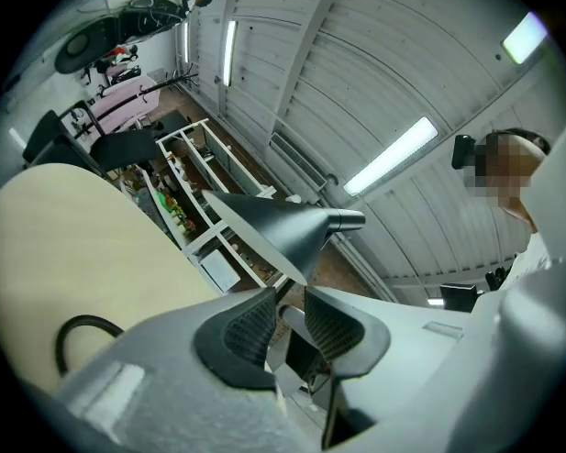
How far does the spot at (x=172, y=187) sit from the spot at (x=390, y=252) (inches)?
Approximately 156 in

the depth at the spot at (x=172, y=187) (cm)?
Approximately 196 cm

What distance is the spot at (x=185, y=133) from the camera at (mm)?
Approximately 1985 mm

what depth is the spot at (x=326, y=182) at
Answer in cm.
Approximately 203 cm

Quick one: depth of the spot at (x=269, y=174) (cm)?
Approximately 276 cm

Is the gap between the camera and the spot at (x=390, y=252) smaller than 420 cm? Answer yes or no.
Yes

